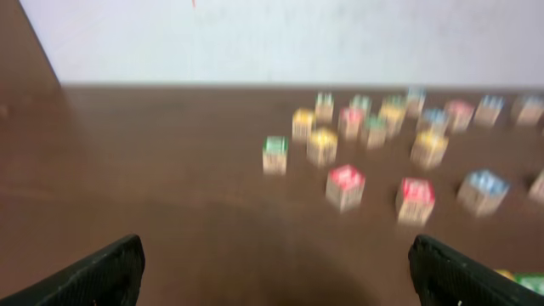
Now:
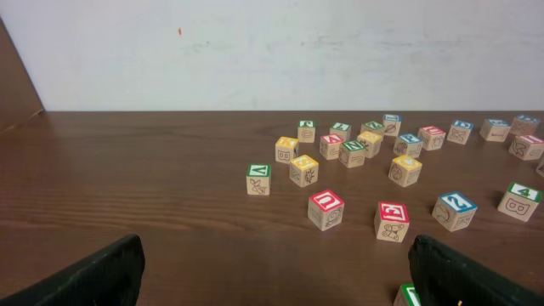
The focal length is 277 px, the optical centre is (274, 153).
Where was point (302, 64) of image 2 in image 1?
[320, 36]
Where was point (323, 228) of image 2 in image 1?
[342, 205]
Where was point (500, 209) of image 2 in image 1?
[532, 191]
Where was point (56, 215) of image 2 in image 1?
[73, 186]
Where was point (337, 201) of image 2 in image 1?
[357, 179]
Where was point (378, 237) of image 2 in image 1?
[400, 216]
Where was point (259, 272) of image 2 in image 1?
[276, 248]
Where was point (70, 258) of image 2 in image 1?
[87, 228]
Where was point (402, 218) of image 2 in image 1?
[426, 197]
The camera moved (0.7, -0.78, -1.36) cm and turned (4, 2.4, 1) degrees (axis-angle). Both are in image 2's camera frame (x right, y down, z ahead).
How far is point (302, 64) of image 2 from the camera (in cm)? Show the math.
Same point in image 1: (320, 36)
Lens distortion: small
With the camera's turn undone = (320, 36) rotated by (-4, -2.4, -1) degrees = (305, 58)
Parallax in y = 58 - 64 = -6 px, too small to triangulate
Depth ≈ 57.1 cm
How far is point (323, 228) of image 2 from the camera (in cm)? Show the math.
Same point in image 1: (342, 205)
Lens distortion: small
With the camera's turn undone = (342, 205) rotated by (-4, -2.4, -1) degrees = (332, 224)
Parallax in x = 332 - 323 = 9 px, too small to triangulate
Depth ≈ 31.5 cm
